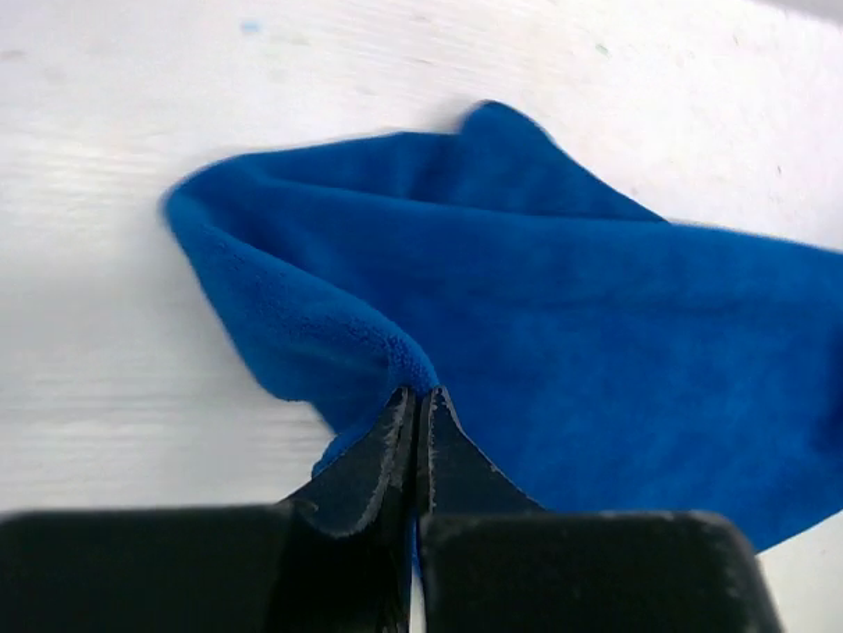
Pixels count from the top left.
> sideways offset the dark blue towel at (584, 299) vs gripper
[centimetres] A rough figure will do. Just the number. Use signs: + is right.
7
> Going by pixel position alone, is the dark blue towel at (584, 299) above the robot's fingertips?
yes
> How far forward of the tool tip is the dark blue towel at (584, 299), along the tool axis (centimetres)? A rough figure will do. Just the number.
9
